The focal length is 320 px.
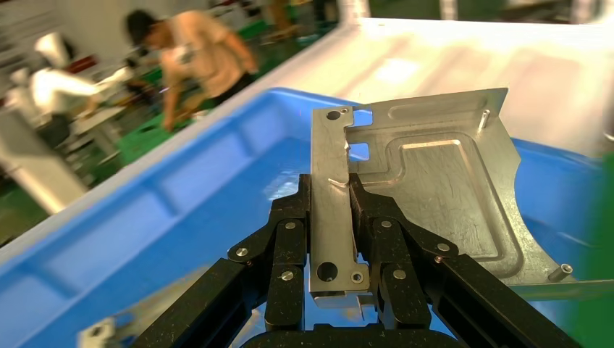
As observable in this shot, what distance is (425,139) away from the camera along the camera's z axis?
0.643 ft

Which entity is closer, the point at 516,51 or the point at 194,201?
the point at 194,201

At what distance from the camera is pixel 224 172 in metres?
0.394

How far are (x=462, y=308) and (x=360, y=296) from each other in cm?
4.5

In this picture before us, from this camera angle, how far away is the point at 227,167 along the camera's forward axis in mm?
396

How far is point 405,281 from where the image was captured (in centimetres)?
9.1

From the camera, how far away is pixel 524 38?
50.2 cm

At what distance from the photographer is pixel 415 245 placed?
110mm

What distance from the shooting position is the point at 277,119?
16.75 inches

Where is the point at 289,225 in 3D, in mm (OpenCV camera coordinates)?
(-7, 18, 121)

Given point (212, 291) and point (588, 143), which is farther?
point (588, 143)

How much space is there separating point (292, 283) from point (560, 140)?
1.194 feet

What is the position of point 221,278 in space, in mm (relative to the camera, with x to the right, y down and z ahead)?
(-26, 30, 94)

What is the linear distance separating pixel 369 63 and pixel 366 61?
14 mm

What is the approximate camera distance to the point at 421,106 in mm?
194

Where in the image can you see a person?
(202, 57)

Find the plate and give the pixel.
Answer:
[442,196]

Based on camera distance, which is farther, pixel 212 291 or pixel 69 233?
pixel 69 233

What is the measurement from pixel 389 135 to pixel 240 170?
25.1cm
